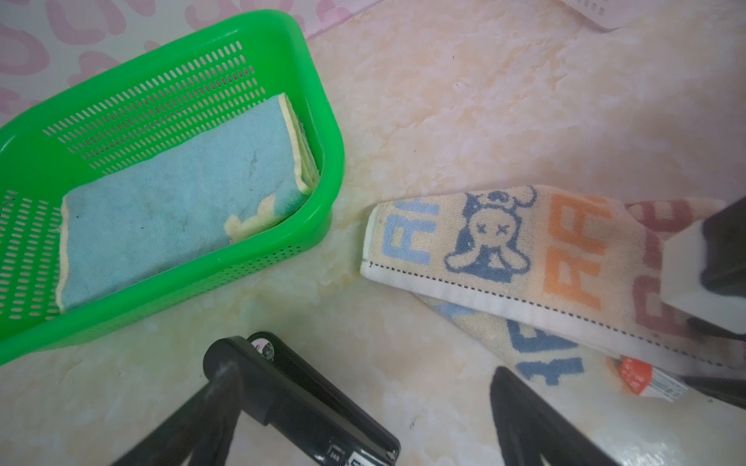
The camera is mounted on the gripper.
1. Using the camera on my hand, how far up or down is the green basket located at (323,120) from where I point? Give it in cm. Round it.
7 centimetres up
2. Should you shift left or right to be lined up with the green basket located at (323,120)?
left
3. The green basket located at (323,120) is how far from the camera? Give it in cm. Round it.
20 centimetres
